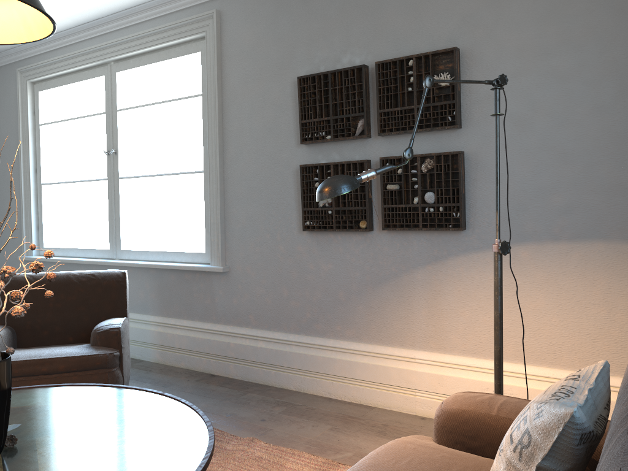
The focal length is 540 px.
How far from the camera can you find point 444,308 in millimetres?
2970

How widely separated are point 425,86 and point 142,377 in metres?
2.94

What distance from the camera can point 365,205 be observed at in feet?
10.4

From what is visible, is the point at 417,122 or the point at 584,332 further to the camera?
the point at 584,332

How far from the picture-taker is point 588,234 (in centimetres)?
257

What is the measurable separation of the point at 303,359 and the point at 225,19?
2360 millimetres

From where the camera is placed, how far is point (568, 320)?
2.63 metres

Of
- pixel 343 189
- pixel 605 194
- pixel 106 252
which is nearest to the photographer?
pixel 343 189

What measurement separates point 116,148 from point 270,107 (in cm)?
165

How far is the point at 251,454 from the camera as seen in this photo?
247 centimetres

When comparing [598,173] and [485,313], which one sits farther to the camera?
[485,313]

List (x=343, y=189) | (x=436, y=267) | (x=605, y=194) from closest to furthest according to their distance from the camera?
(x=343, y=189) → (x=605, y=194) → (x=436, y=267)

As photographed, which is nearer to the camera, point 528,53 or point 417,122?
point 417,122

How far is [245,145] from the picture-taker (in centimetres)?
371

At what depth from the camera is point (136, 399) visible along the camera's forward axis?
192 cm

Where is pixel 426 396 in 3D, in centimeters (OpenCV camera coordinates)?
(62, 91, 300)

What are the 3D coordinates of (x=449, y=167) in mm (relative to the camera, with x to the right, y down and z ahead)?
(719, -345, 2890)

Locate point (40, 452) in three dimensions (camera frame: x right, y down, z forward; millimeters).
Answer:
(-752, 607, 1495)

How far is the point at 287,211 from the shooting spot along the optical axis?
3.53 m

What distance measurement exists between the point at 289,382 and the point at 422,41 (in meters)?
2.23

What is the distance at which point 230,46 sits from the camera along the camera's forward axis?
3.74m

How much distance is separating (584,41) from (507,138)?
551mm

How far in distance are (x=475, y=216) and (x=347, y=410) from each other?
51.8 inches
